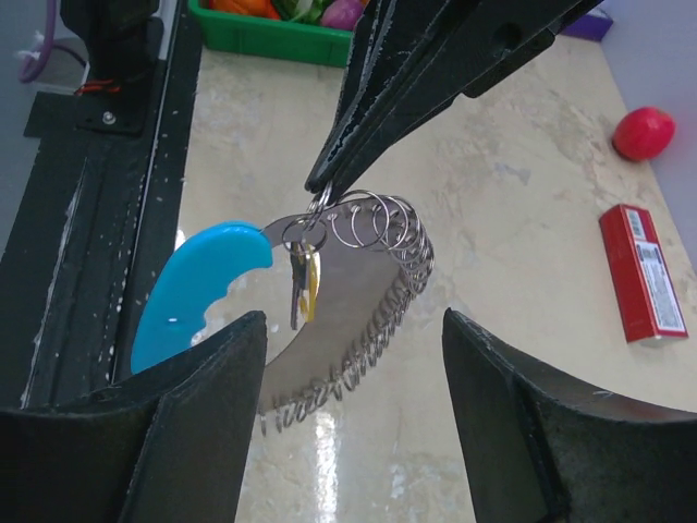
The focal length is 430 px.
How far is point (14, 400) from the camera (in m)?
0.360
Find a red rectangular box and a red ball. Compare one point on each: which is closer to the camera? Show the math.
Red rectangular box: pixel (649, 307), depth ≈ 51.2 cm
Red ball: pixel (645, 131), depth ≈ 63.5 cm
Compare the depths: 51.2 < 63.5
Closer to the camera: red rectangular box
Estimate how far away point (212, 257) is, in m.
0.159
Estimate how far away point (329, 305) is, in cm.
19.6
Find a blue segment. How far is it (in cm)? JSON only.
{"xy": [197, 277], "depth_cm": 16.3}
